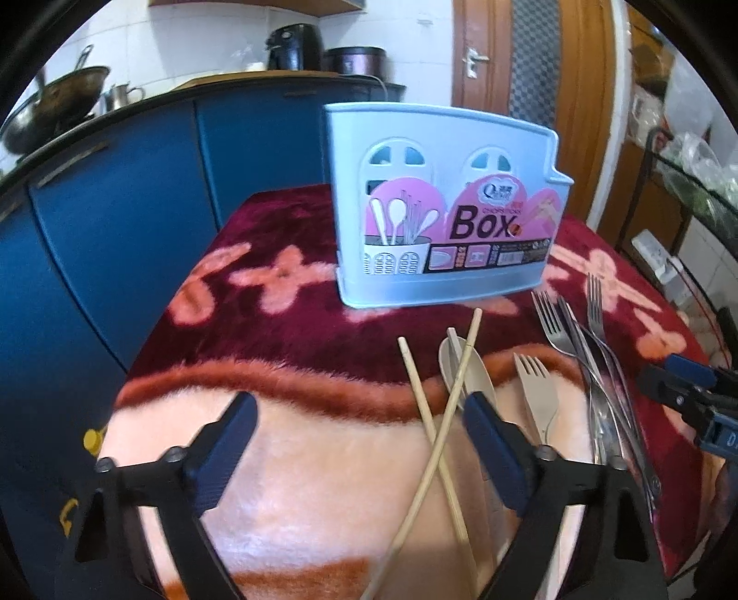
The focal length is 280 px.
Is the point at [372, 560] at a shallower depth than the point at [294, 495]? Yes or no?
yes
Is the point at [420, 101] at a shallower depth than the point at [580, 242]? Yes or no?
no
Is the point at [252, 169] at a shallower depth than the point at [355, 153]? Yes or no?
no
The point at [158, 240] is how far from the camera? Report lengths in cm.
46.1
